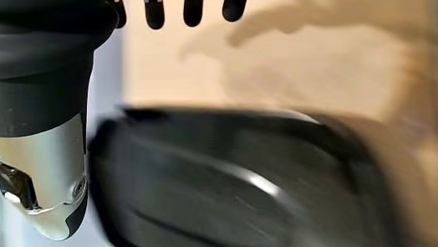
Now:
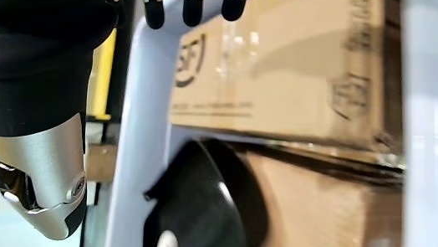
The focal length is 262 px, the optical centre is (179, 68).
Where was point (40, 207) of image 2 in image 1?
on the gripper
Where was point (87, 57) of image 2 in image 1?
on the gripper
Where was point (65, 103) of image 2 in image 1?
on the gripper
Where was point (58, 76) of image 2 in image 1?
on the gripper
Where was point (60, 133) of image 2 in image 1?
on the gripper
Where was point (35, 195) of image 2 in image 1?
on the gripper
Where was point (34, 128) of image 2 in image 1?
on the gripper
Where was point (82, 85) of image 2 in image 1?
on the gripper
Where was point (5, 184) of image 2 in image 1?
on the gripper
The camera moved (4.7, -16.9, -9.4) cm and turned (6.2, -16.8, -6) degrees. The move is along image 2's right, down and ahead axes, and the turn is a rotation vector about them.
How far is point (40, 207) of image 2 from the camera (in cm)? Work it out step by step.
Match in image 1: it moves with the camera, so can't triangulate
Depth by eye ~ 8.2 cm
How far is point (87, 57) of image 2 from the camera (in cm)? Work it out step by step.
Match in image 1: it moves with the camera, so can't triangulate
Depth by eye ~ 6.4 cm
